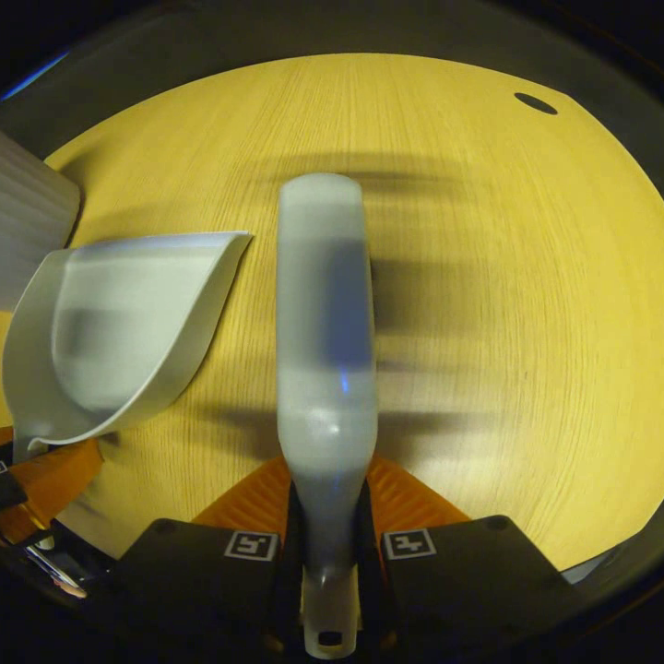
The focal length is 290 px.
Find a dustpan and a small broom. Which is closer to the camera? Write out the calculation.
Dustpan: pixel (125, 323), depth ≈ 17.8 cm
Small broom: pixel (324, 305), depth ≈ 10.3 cm
Compare the depths: 10.3 < 17.8
Answer: small broom
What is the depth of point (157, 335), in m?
0.173
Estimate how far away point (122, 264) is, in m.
0.185
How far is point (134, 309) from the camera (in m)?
0.178
